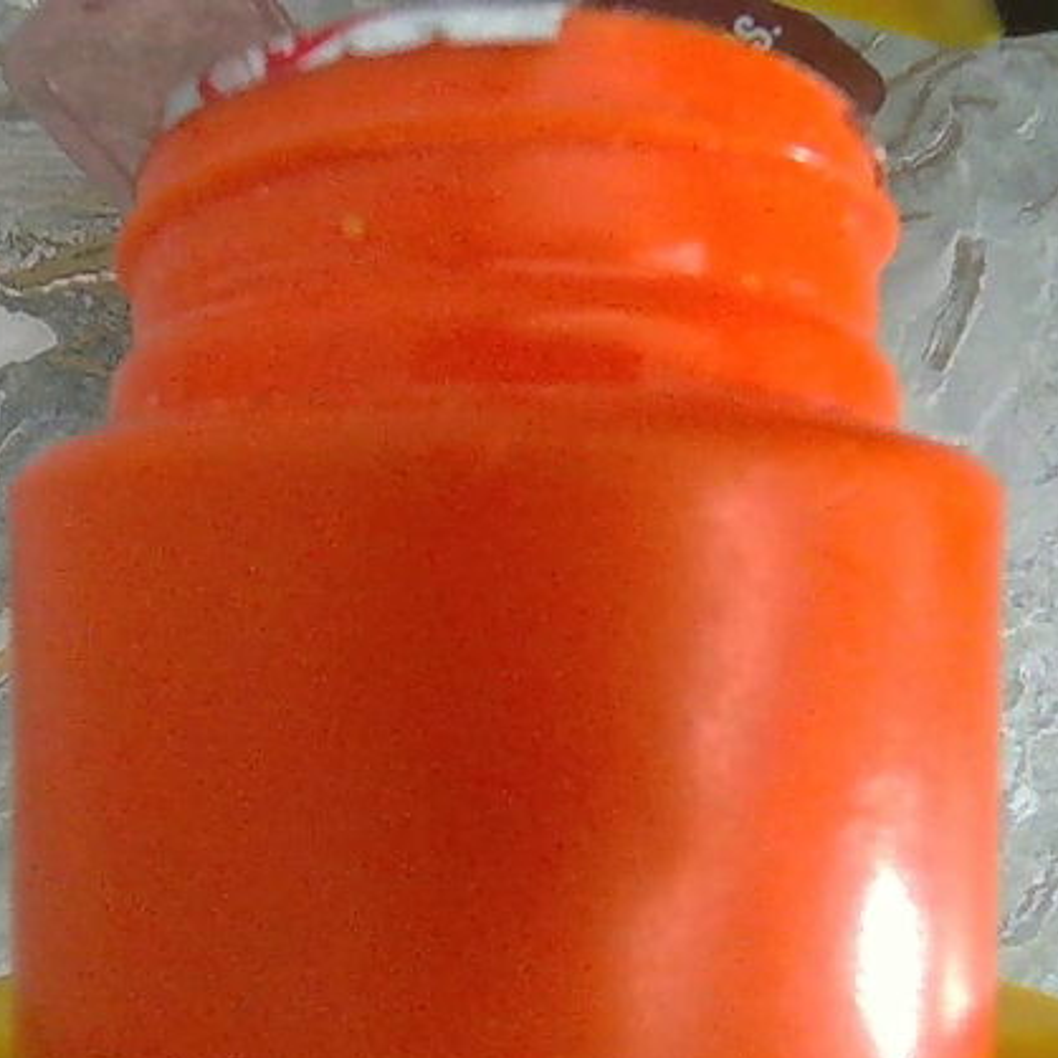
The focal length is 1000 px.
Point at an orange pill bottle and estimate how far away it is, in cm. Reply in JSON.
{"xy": [507, 608], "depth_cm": 4.7}
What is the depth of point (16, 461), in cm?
13.0
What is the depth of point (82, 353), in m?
0.133
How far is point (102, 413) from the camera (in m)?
0.132
